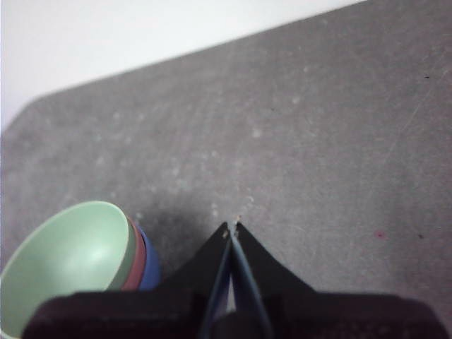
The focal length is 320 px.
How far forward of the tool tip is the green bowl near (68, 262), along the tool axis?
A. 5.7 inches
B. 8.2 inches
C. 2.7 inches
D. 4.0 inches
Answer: B
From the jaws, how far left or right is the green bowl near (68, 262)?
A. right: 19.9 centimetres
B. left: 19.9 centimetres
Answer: B
